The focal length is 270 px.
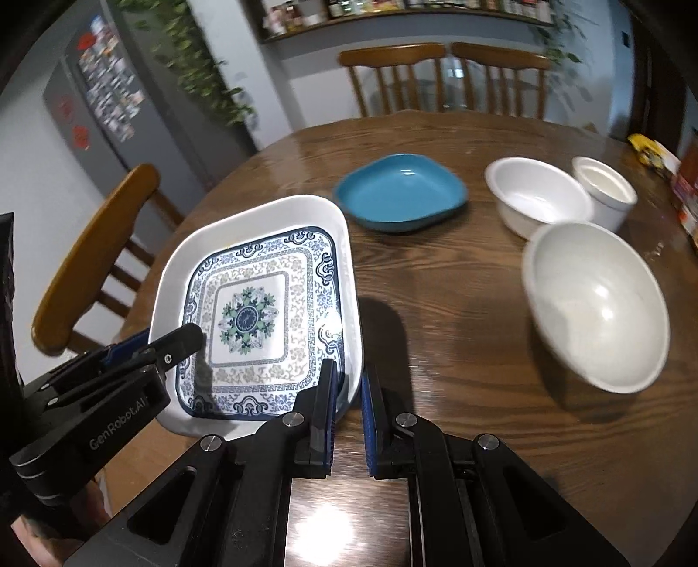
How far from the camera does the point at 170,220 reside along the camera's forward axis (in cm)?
47.6

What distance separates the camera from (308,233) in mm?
170

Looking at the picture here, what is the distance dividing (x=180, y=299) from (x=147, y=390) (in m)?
0.106

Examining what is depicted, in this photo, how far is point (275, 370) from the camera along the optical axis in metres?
0.139

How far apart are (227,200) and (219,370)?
13.51 inches

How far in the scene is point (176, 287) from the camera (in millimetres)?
179

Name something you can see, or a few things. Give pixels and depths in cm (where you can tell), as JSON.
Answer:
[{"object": "medium white bowl", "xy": [536, 196], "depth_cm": 22.2}, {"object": "blue dish", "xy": [402, 196], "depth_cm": 28.4}, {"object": "small white cup", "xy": [603, 187]}, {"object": "large blue-patterned square plate", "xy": [253, 314], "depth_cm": 15.7}, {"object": "wide white bowl", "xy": [598, 305]}]

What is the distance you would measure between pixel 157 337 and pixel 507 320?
0.843ft

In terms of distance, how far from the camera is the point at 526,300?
0.181 meters

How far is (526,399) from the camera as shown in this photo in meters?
0.143

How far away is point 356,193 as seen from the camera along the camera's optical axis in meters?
0.300

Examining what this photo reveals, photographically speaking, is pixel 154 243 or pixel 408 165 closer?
pixel 408 165

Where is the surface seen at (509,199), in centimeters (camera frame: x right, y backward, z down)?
(17.2, -23.2, -10.4)

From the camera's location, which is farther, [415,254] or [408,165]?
[408,165]

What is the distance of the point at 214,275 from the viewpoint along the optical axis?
0.589ft

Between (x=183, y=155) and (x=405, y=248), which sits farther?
(x=183, y=155)

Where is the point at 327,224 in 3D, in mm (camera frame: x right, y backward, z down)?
(-12, -163, -46)

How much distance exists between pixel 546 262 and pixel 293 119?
134.2cm
